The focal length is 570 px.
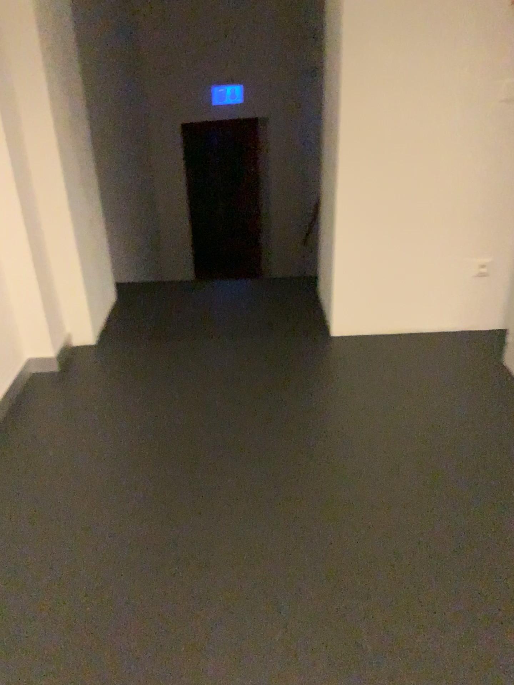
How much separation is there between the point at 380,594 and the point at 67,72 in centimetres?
247

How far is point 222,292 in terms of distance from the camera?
3551mm

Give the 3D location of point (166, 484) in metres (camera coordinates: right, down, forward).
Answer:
(-0.31, 0.52, 2.00)

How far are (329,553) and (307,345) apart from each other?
1.31 m

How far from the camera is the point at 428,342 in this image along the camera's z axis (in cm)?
286

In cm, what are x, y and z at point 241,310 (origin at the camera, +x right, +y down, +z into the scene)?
(-8, -14, 326)

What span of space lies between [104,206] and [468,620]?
11.8 feet

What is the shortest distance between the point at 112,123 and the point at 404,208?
2.57 m

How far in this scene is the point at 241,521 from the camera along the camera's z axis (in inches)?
72.0

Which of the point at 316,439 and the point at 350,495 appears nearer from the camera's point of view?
the point at 350,495

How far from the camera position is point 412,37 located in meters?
2.34

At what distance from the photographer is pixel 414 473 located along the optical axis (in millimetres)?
2008

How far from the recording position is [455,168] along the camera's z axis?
2.59 metres

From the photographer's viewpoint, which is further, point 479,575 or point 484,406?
point 484,406

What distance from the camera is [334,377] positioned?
2592 millimetres

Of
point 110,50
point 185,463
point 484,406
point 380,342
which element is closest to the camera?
point 185,463

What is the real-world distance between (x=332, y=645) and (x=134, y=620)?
521 millimetres

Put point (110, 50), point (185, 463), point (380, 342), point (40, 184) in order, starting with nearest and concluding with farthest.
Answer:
point (185, 463), point (40, 184), point (380, 342), point (110, 50)

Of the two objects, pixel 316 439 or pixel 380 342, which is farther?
pixel 380 342

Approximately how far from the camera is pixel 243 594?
1.59 m

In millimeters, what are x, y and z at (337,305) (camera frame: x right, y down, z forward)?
(411, -151, 2891)

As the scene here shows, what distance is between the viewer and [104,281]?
3.26m

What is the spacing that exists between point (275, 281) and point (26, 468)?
205 centimetres
